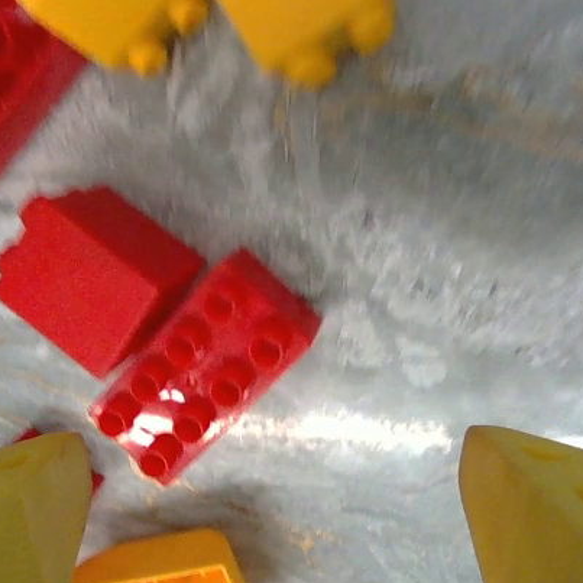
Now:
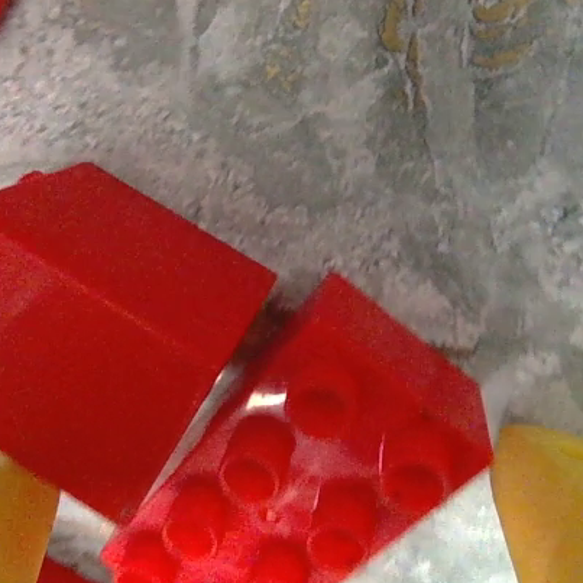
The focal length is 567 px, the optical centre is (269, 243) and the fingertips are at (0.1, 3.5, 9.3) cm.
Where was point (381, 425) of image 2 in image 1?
[253, 323]
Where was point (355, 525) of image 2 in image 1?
[235, 379]
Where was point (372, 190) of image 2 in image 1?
[265, 200]
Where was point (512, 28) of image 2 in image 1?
[337, 121]
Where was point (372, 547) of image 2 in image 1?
[245, 392]
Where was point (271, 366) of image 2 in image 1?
[198, 289]
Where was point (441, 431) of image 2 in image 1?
[284, 327]
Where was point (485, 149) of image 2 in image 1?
[325, 182]
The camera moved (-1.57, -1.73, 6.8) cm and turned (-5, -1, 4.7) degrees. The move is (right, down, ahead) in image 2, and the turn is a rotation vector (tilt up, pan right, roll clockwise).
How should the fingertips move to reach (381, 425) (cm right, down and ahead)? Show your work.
Match in image 1: (253, 323)
Lens distortion: small
With the camera's turn undone = (253, 323) rotated by (5, 1, -4.7) degrees = (268, 274)
Disparity in y = 274 - 425 = -151 px
Pixels from centre = 274 - 243 = 31 px
Depth = (focal length * move down - pixels from centre * move ahead) / disparity = (567 * (-1.73) - 31 * 6.8) / (-151) = (-980.91 - 210.8) / (-151) = -1191.71 / (-151) = 7.9 cm
Right of the camera = (x - centre x) * depth / focal length = (381 - 269) * 7.9 / 567 = 1.6 cm
Down from the camera = (y - centre y) * depth / focal length = (425 - 243) * 7.9 / 567 = 2.5 cm
Offset = (right, down, depth) - fingertips = (1.6, 2.5, 7.9) - (0.1, 3.5, 9.3) = (1.5, -1.0, -1.4) cm
Between the fingers? maybe
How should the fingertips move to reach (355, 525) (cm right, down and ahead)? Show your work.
Match in image 1: (235, 379)
Lens distortion: small
With the camera's turn undone = (235, 379) rotated by (5, 1, -4.7) degrees = (254, 329)
Disparity in y = 329 - 525 = -196 px
Pixels from centre = 329 - 243 = 86 px
Depth = (focal length * move down - pixels from centre * move ahead) / disparity = (567 * (-1.73) - 86 * 6.8) / (-196) = (-980.91 - 584.8) / (-196) = -1565.71 / (-196) = 8.0 cm
Right of the camera = (x - centre x) * depth / focal length = (355 - 269) * 8.0 / 567 = 1.2 cm
Down from the camera = (y - centre y) * depth / focal length = (525 - 243) * 8.0 / 567 = 4.0 cm
Offset = (right, down, depth) - fingertips = (1.2, 4.0, 8.0) - (0.1, 3.5, 9.3) = (1.1, 0.5, -1.3) cm
Between the fingers? yes
